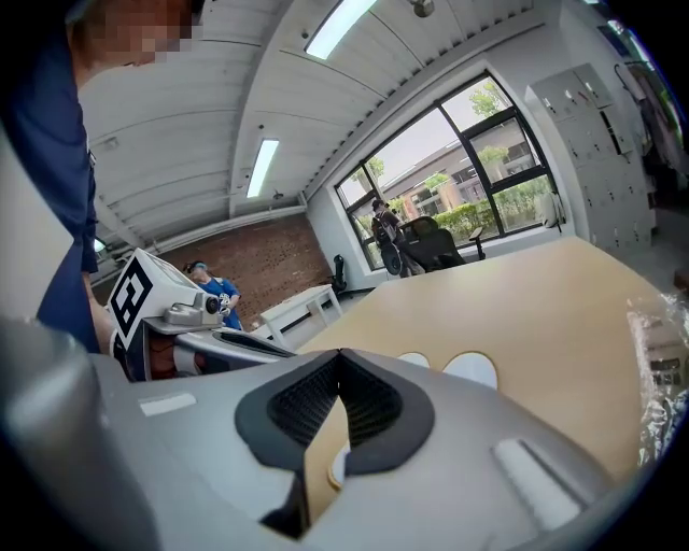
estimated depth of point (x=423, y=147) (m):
1.99
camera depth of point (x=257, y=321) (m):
3.04
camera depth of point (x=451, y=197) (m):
2.05
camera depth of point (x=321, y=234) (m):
3.99
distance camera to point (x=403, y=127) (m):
1.98
